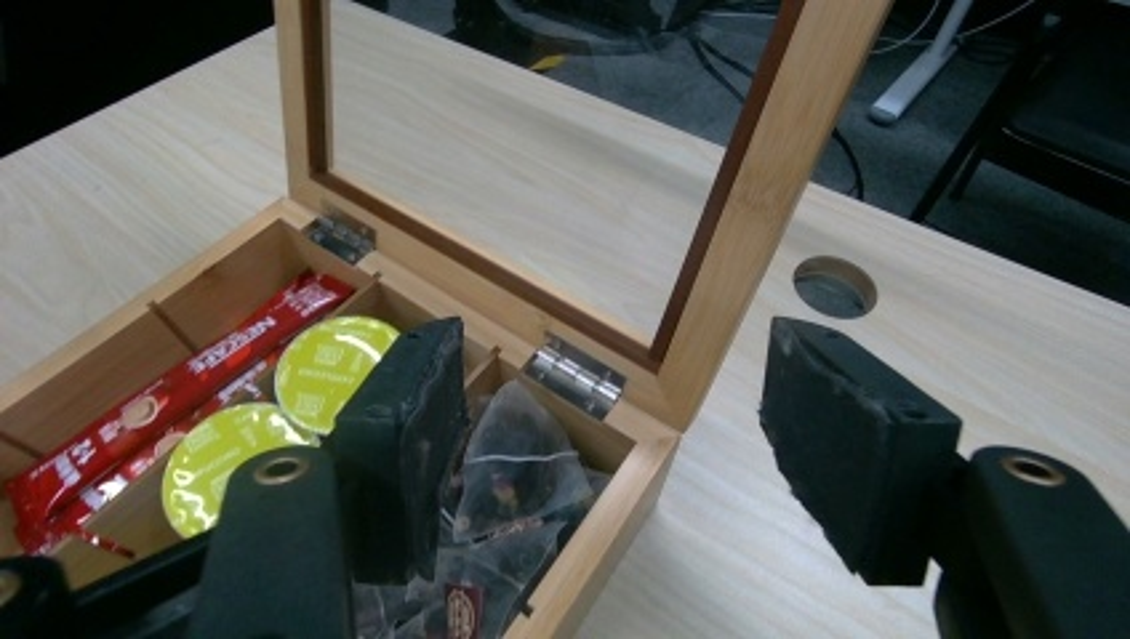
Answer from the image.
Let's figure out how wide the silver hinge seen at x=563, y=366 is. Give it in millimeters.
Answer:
About 19 mm.
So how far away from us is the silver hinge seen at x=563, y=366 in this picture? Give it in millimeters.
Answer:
About 232 mm.
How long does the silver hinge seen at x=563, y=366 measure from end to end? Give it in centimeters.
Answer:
About 4 cm.
